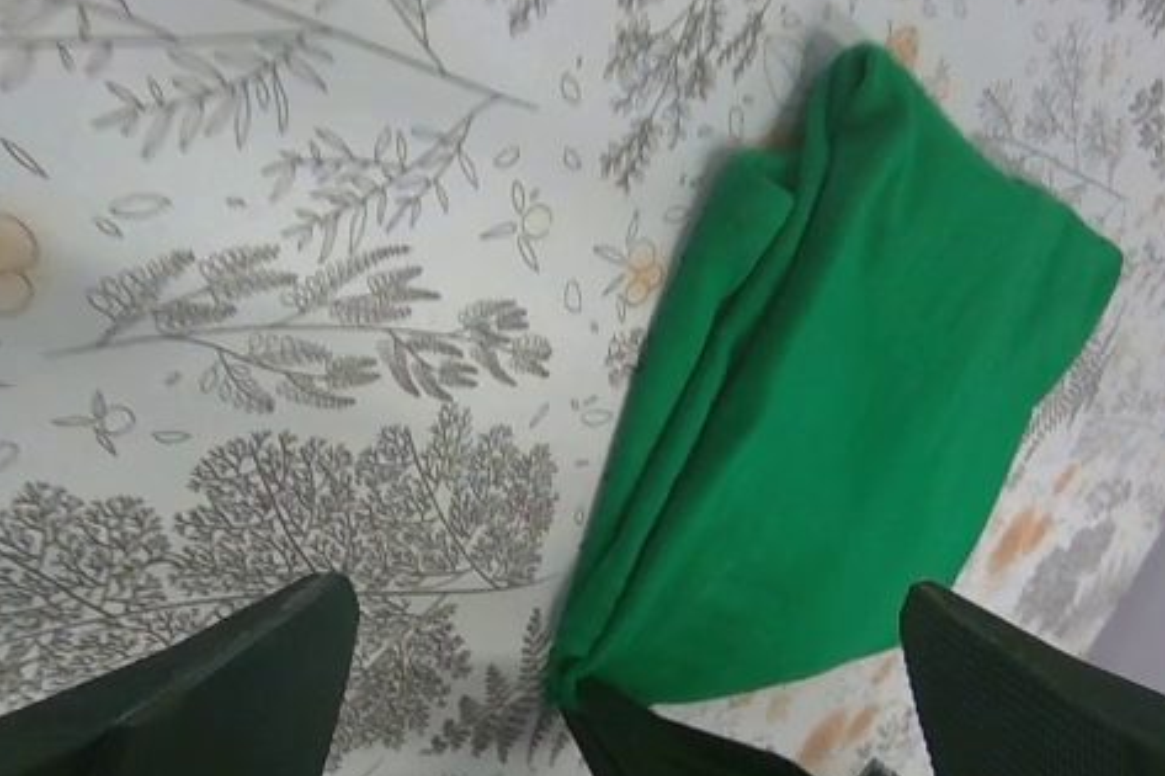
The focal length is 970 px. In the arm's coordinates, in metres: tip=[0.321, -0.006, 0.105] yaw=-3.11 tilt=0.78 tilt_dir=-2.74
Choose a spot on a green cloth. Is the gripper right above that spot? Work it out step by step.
Green cloth: pixel (880, 299)
Spot straight below the gripper: (335, 385)
Offset right in the image ~ 0.158 m
Offset up in the image ~ -0.021 m, ignoring height (the point only appears above the landing spot because of the viewpoint)
Image right, in the arm's axes = (cos(yaw), sin(yaw)) = (cos(-3.11), sin(-3.11)) = (-1.000, -0.032)
Image up, in the arm's axes = (-sin(yaw), cos(yaw)) = (0.032, -1.000)
Move = offset right * image right + offset up * image up = 0.158 * (-1.000, -0.032) + (-0.021) * (0.032, -1.000) = (-0.159, 0.016) m
Goal = tip + move = (0.321, -0.006) + (-0.159, 0.016) = (0.162, 0.010) m
Length of the move = sqrt((-0.159)**2 + 0.016**2) = 0.160 m
Lined up (within 0.02 m)? 0.160 >= 0.02, so no
